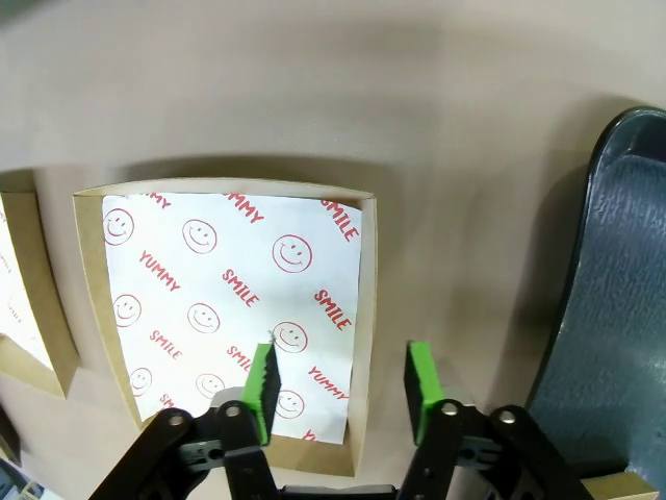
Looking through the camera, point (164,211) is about 16.1 cm away.
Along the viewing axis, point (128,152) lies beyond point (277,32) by 2.7 cm.
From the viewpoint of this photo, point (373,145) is 14.3 cm away.
